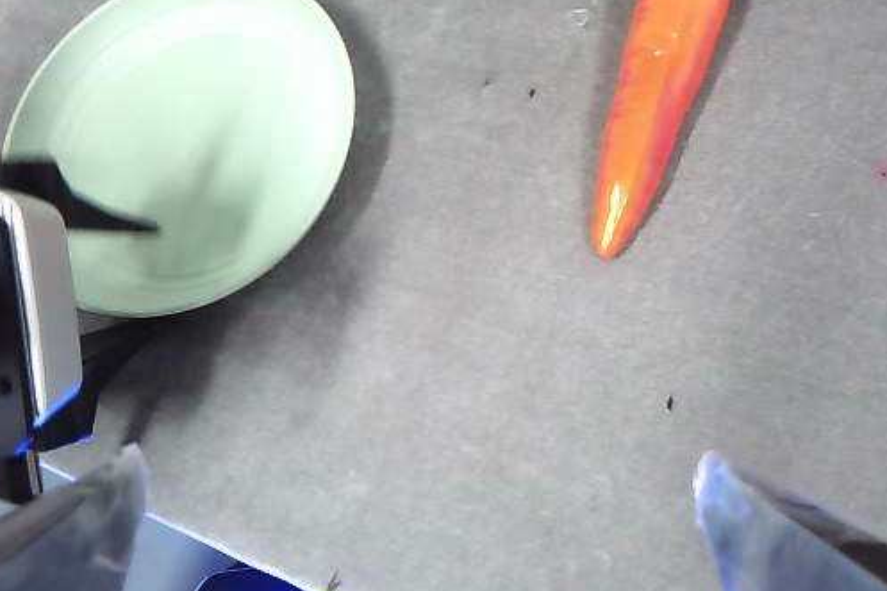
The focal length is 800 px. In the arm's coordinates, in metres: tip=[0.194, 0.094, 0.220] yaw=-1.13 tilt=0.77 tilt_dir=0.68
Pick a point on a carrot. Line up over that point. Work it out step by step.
Carrot: pixel (655, 93)
Where the gripper would land: (536, 570)
Offset right in the image ≈ 0.061 m
Offset up in the image ≈ 0.190 m
Image right, in the arm's axes = (cos(yaw), sin(yaw)) = (cos(-1.13), sin(-1.13)) = (0.427, -0.904)
Image up, in the arm's axes = (-sin(yaw), cos(yaw)) = (0.904, 0.427)
Move = offset right × image right + offset up × image up = 0.061 × (0.427, -0.904) + 0.190 × (0.904, 0.427) = (0.198, 0.026) m
New position = tip + move = (0.194, 0.094) + (0.198, 0.026) = (0.392, 0.120) m
Length of the move = √(0.198² + 0.026²) = 0.200 m
Already lined up (within 0.02 m)? 0.200 ≥ 0.02, so no
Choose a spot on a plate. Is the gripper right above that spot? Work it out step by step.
Plate: pixel (202, 109)
Where the gripper would land: (536, 570)
Offset right in the image ≈ -0.171 m
Offset up in the image ≈ 0.239 m
Image right, in the arm's axes = (cos(yaw), sin(yaw)) = (cos(-1.13), sin(-1.13)) = (0.427, -0.904)
Image up, in the arm's axes = (-sin(yaw), cos(yaw)) = (0.904, 0.427)
Move = offset right × image right + offset up × image up = -0.171 × (0.427, -0.904) + 0.239 × (0.904, 0.427) = (0.143, 0.257) m
New position = tip + move = (0.194, 0.094) + (0.143, 0.257) = (0.337, 0.351) m
Length of the move = √(0.143² + 0.257²) = 0.294 m
Lined up (within 0.02 m)? 0.294 ≥ 0.02, so no
